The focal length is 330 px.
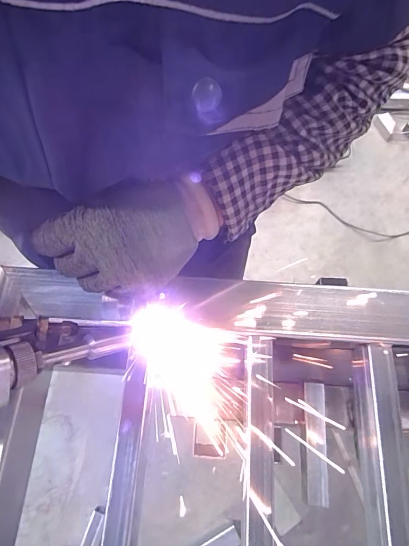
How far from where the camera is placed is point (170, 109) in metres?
0.16

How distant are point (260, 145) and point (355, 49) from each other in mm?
102

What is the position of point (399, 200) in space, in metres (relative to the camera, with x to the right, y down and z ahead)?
(0.847, -0.314, 1.445)

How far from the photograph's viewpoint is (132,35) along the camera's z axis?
155mm

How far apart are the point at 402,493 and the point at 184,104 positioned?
0.985 ft

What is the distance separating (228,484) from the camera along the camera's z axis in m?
1.05

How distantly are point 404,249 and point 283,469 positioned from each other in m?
0.99

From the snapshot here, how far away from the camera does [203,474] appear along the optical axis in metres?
1.04

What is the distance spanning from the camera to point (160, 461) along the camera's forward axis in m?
1.09

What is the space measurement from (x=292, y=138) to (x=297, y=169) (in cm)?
2.7

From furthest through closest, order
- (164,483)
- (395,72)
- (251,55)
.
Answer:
(164,483) → (395,72) → (251,55)

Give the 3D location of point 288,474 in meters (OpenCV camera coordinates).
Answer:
(0.272, 0.656, 1.085)

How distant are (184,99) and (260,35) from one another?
0.05m

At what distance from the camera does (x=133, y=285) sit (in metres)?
0.26

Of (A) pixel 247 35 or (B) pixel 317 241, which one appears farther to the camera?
(B) pixel 317 241

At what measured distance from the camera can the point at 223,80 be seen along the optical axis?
15.6 cm

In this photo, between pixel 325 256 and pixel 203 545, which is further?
pixel 325 256

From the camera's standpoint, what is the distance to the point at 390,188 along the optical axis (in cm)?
146.1

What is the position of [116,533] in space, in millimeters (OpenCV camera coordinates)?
(-64, 187, 240)

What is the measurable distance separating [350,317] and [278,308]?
0.202 feet

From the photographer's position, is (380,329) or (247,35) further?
(380,329)

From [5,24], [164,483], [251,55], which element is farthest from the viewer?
[164,483]

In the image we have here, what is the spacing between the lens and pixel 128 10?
5.84 inches
